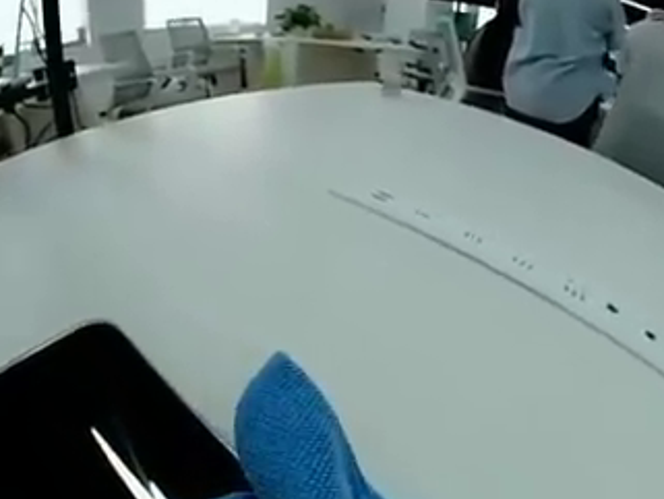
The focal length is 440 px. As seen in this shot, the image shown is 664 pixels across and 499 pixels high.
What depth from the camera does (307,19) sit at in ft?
12.509

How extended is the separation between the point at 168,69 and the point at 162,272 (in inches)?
149.70

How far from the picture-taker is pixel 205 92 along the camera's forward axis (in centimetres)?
364.2

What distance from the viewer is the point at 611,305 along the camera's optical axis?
26.1 cm

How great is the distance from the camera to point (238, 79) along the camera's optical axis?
417.9cm

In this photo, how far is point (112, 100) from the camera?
246.6cm

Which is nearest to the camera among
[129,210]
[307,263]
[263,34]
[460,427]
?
[460,427]

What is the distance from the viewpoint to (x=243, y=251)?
0.895 ft

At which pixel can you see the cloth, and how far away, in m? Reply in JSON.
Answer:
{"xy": [315, 489], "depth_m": 0.095}

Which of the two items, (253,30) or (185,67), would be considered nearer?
(185,67)

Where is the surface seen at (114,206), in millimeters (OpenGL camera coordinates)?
(-178, 44, -333)

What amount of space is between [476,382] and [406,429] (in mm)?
47

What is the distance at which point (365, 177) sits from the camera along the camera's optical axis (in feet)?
1.322

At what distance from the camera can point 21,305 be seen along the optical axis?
0.215m

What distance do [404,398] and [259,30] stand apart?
5395mm

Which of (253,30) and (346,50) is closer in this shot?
(346,50)

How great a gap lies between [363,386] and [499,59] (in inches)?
84.88

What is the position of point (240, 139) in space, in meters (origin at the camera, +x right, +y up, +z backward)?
(-0.103, 0.132, -0.497)
